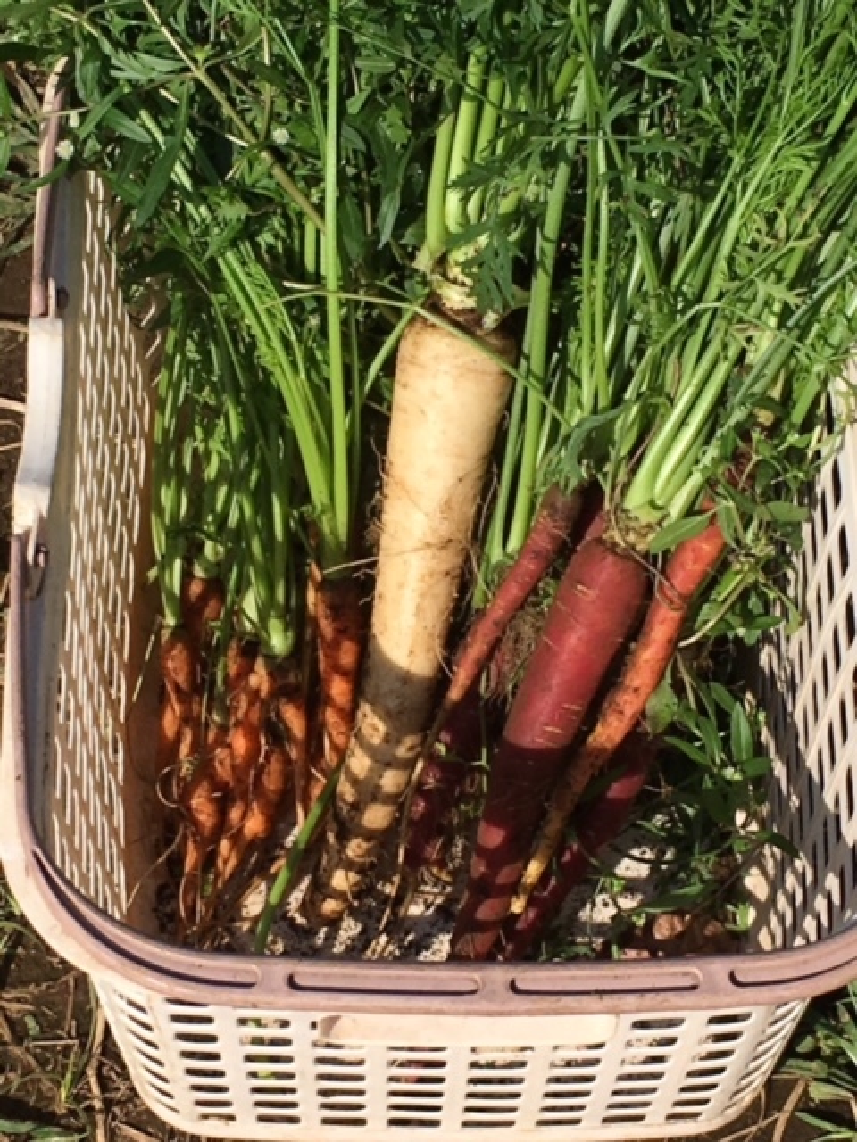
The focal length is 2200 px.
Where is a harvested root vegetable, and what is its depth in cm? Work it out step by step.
Position in the image: (415, 580)
Opposite edges: (334, 918), (463, 334)
Apparent span = √((463 − 334)² + (918 − 334)²) = 598 px
Actual span ≈ 25.4 cm
Distance from the camera = focal length × actual span ÷ apparent span = 2200 × 25.4 ÷ 598 = 93.4 cm
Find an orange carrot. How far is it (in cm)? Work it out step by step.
Position in the image: (627, 691)
Opposite edges: (513, 909), (716, 523)
Apparent span = √((716 − 513)² + (909 − 523)²) = 436 px
Actual span ≈ 17.7 cm
Distance from the camera = focal length × actual span ÷ apparent span = 2200 × 17.7 ÷ 436 = 89.3 cm
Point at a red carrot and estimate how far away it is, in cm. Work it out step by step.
Position in the image: (547, 728)
Opposite edges: (457, 957), (615, 550)
Apparent span = √((615 − 457)² + (957 − 550)²) = 437 px
Actual span ≈ 18.0 cm
Distance from the camera = focal length × actual span ÷ apparent span = 2200 × 18.0 ÷ 437 = 90.6 cm
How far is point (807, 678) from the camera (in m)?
0.944
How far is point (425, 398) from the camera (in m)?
0.886
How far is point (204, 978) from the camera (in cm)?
74.1
